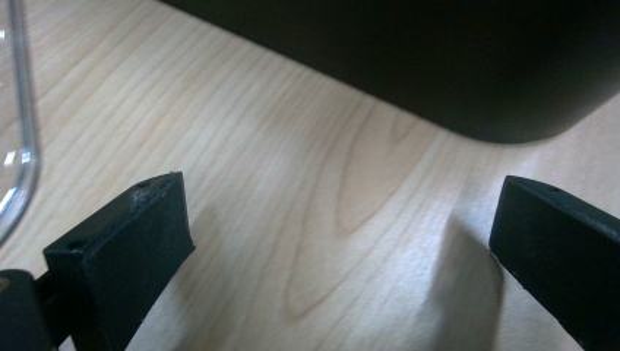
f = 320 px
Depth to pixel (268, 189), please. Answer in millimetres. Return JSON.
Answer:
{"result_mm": 103}
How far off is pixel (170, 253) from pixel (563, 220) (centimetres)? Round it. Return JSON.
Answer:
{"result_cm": 9}
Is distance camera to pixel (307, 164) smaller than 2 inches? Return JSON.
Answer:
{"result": false}
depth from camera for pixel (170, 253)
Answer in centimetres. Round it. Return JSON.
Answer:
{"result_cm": 7}
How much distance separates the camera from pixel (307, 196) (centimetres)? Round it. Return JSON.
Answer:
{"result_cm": 10}
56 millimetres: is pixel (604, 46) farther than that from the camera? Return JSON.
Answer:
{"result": true}
